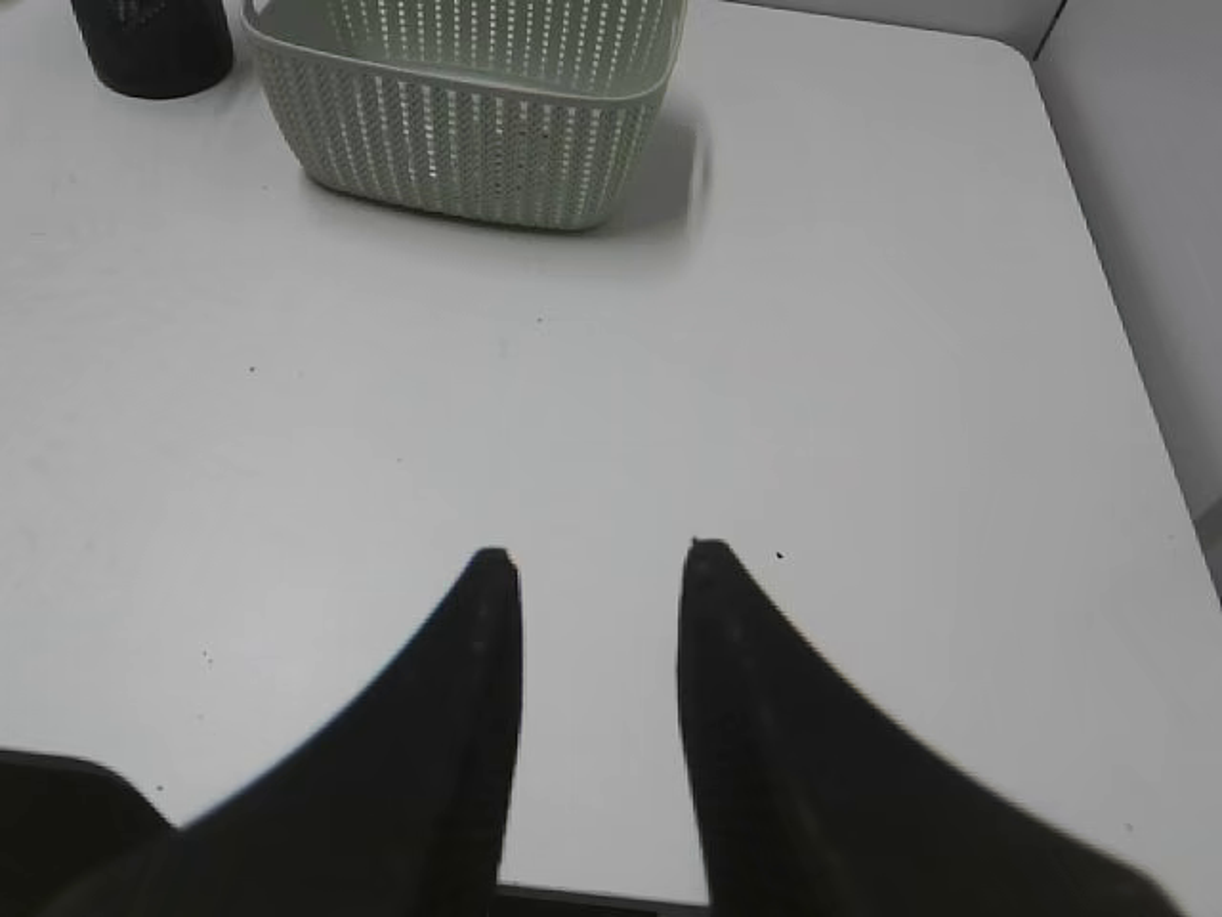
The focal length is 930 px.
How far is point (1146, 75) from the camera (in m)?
0.562
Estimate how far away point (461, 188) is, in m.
0.463
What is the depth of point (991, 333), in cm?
48.3
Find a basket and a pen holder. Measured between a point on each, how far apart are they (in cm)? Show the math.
Basket: at (468, 125), depth ≈ 42.9 cm
Pen holder: at (155, 46), depth ≈ 52.0 cm
Gap in the image plane ≈ 19.9 cm
Depth gap = 52.0 - 42.9 = 9.1 cm
Straight-line distance = √(gap in the image plane² + depth gap²) = √(19.9² + 9.1²) = 21.9 cm
